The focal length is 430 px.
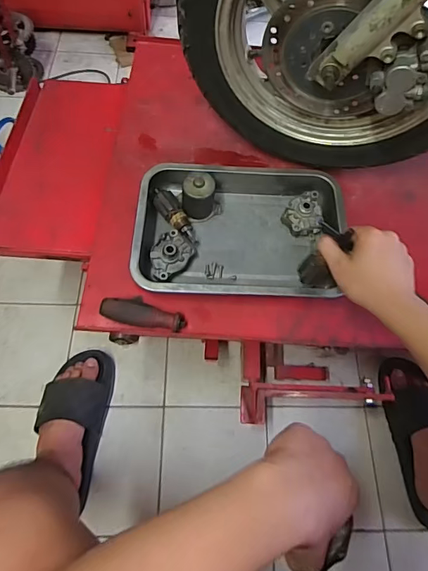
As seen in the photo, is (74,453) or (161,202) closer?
(161,202)

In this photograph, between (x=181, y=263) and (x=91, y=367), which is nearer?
(x=181, y=263)

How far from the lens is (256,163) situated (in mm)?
712

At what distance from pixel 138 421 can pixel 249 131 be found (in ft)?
1.924

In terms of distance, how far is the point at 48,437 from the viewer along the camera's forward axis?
0.788m

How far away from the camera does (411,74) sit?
441 mm

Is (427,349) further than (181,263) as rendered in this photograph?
No

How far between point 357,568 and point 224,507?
612 millimetres

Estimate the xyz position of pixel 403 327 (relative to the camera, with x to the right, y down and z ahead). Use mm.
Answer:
(196, 38, 455)

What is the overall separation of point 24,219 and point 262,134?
40.6 centimetres

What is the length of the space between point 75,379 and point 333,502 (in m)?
0.585

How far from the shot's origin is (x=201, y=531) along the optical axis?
33.6cm

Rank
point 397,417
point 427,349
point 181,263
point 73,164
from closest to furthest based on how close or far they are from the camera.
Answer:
point 427,349, point 181,263, point 73,164, point 397,417

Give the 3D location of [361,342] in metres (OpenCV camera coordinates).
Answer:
(0.204, 0.071, 0.612)

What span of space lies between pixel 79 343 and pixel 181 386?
9.01 inches

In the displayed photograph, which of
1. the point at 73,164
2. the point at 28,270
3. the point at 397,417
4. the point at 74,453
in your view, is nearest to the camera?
the point at 73,164

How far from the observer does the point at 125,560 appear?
1.061 ft

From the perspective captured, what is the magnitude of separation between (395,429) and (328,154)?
55.3 cm

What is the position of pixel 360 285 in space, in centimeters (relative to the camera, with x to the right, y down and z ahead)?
(16.3, -0.5, 48.0)

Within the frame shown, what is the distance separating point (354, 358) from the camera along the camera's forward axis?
0.937 meters

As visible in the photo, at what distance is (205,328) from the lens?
614 mm

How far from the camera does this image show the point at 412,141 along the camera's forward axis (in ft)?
1.937

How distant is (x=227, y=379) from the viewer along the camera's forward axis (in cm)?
92.3
